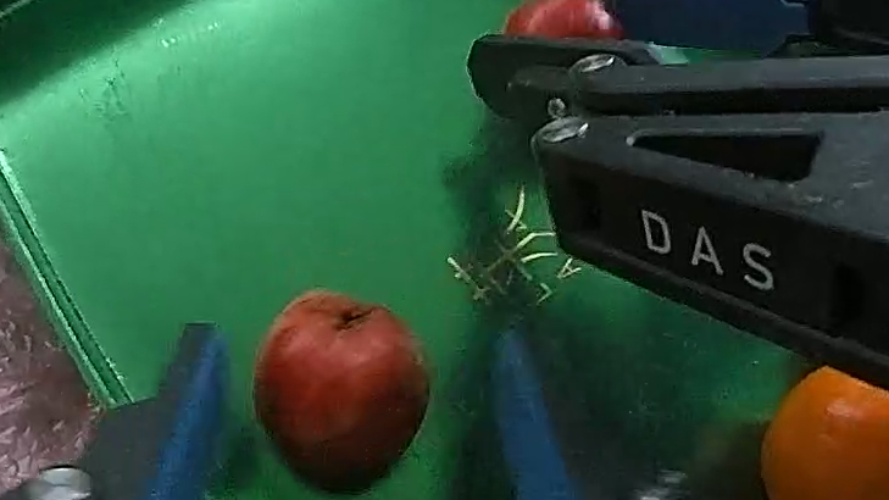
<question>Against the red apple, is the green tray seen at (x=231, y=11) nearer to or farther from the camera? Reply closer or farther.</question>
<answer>Farther</answer>
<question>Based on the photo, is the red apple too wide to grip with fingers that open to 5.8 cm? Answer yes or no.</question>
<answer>No</answer>
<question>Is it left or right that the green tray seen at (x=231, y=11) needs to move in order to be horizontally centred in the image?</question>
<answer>Right</answer>
